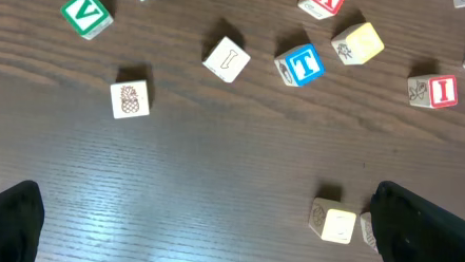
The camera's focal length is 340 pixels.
[request] How far is it from the pineapple block at 130,100 over to the yellow block at 364,42? In centimetres, please.
[reply] approx. 22.2cm
[request] Would you mind estimating how wide the pineapple block at 130,100 is? In centimetres, please.
[reply] approx. 3.1cm
